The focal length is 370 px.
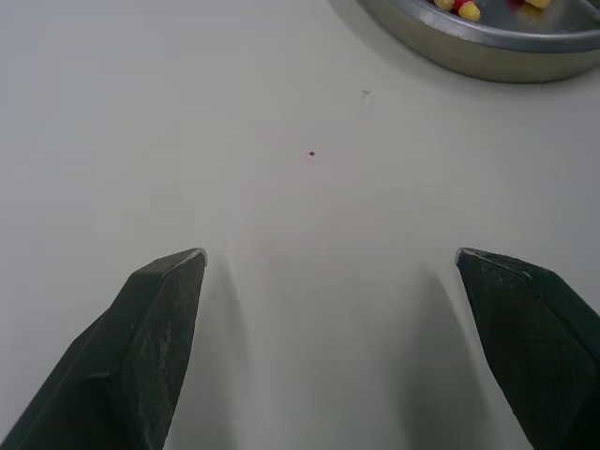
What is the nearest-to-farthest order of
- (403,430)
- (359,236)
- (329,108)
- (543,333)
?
(543,333), (403,430), (359,236), (329,108)

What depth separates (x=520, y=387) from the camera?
0.073 m

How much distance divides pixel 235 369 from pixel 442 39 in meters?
0.145

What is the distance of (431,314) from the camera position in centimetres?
10.6

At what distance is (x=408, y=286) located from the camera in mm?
110

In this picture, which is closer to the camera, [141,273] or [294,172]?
[141,273]

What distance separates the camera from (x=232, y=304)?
4.24 inches

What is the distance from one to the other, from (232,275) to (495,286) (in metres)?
0.071

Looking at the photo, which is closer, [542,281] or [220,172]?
[542,281]

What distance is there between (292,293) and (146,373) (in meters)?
0.052

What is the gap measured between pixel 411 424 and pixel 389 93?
0.384 ft

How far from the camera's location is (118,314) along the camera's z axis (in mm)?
65

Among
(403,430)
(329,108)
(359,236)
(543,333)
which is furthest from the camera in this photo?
(329,108)

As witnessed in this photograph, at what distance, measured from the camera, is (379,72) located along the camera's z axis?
15.3cm

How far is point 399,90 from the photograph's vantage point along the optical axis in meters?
0.149

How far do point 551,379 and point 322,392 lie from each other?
5.3cm

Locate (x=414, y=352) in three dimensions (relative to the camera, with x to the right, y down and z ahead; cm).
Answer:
(3.1, 3.5, 10.2)

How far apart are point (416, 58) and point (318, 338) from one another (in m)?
0.129

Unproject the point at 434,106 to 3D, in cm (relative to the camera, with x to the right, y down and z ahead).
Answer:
(5.2, -4.6, 14.5)

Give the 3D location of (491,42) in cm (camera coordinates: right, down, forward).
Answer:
(7.2, -6.9, 13.9)

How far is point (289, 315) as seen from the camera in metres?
0.106

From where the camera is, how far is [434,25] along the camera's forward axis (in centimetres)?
14.6

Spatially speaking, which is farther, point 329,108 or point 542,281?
point 329,108
